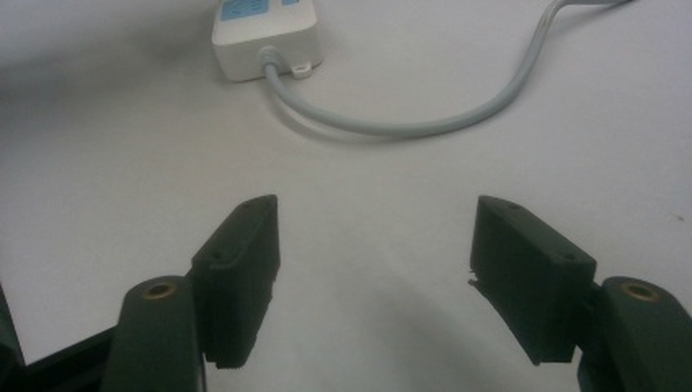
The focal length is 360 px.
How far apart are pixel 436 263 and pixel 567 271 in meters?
0.084

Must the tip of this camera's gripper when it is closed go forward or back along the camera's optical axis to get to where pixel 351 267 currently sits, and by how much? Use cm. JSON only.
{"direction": "forward", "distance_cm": 4.1}

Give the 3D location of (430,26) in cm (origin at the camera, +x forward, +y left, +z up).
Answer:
(26.3, -6.3, 12.6)

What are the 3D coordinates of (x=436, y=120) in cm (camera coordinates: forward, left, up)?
(19.9, -5.1, 4.2)

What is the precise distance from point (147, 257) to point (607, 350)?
0.175 m

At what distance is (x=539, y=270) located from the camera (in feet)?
0.239

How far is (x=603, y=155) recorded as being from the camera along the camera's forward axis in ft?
0.577

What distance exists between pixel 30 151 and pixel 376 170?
222 millimetres

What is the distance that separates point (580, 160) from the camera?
175 mm

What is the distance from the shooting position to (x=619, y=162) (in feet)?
0.565

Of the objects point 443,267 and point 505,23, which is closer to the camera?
point 443,267

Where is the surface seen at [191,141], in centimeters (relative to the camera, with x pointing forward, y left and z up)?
(21.3, 9.3, 3.3)

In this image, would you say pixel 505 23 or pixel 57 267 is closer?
pixel 57 267

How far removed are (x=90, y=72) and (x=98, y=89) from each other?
2.9 centimetres

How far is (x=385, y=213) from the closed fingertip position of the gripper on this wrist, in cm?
5.7

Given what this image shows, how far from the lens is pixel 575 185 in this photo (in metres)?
0.167

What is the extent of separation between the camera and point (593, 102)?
19.9 centimetres

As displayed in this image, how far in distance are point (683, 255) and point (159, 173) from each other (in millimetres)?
251

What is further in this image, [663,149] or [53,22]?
[53,22]

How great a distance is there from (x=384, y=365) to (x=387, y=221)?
0.062 m

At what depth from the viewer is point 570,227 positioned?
154 millimetres

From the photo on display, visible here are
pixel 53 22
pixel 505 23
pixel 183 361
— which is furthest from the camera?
pixel 53 22

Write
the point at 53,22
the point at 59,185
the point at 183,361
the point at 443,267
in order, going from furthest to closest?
1. the point at 53,22
2. the point at 59,185
3. the point at 443,267
4. the point at 183,361

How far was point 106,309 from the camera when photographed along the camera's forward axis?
0.153 meters

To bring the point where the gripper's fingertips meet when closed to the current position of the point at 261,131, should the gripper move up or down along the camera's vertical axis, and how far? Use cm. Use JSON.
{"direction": "up", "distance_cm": 4.5}

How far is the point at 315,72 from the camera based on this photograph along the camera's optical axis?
0.244 metres

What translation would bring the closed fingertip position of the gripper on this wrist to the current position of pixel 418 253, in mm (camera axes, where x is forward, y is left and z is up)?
(42, -23, -19)
